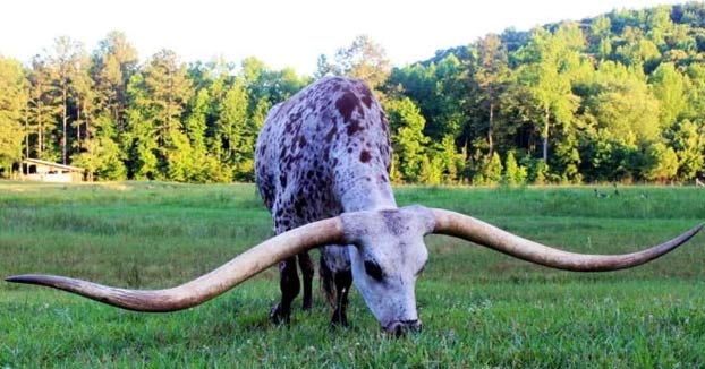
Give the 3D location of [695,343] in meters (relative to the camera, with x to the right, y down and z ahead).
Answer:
(1.87, 0.87, 4.00)

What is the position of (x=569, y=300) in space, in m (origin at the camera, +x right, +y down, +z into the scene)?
(2.30, 1.23, 7.77)

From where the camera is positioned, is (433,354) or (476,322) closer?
(433,354)

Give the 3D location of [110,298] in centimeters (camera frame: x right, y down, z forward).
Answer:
(-115, 54, 349)

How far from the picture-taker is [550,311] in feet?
20.7

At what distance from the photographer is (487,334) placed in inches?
181

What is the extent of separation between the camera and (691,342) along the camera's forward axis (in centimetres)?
401

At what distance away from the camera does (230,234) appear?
19.7 m

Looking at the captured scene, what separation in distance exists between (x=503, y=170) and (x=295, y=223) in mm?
72942

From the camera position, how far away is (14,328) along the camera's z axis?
605 centimetres

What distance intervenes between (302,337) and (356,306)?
2340 millimetres

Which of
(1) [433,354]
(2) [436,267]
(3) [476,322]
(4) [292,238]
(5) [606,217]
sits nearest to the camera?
(1) [433,354]

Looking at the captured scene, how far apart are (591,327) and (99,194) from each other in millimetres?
38325

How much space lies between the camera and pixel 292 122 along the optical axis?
22.6 feet

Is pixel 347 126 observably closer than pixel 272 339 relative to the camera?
No

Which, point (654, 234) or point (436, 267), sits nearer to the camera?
point (436, 267)

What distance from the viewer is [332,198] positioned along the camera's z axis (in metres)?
5.78

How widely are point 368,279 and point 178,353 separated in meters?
1.29

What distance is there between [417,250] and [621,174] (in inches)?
3054

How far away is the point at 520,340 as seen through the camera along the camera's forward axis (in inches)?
166

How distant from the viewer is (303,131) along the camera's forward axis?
21.3ft

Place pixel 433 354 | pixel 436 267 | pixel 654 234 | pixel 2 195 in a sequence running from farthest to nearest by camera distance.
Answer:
pixel 2 195 → pixel 654 234 → pixel 436 267 → pixel 433 354

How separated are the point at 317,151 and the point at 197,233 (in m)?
14.4
